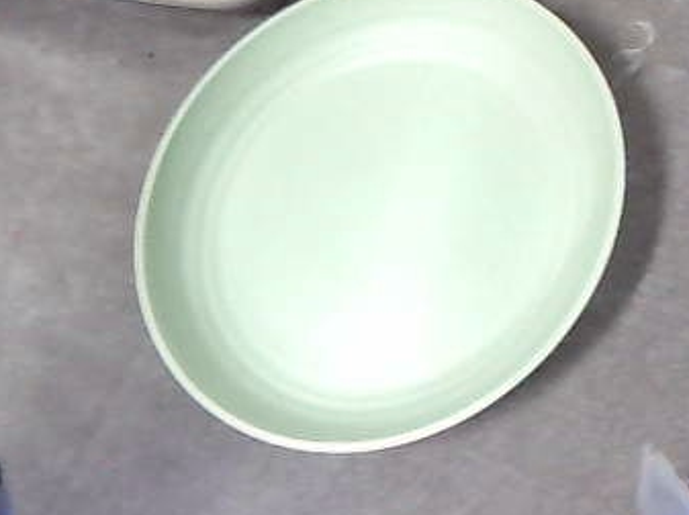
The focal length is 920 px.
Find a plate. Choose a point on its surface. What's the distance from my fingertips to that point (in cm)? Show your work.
Where the fingertips would meet: pixel (334, 487), depth ≈ 13.4 cm
Plate: pixel (381, 213), depth ≈ 36.6 cm
Ahead = object depth − fingertip depth = 36.6 − 13.4 = 23.2 cm
Right of the fingertips ≈ 1.8 cm
Down from the fingertips ≈ -6.4 cm
Straight-line distance = √(ahead² + right² + down²) = √(23.2² + 1.8² + (-6.4)²) = 24.1 cm
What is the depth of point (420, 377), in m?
0.340
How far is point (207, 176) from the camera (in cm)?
39.5
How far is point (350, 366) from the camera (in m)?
0.352
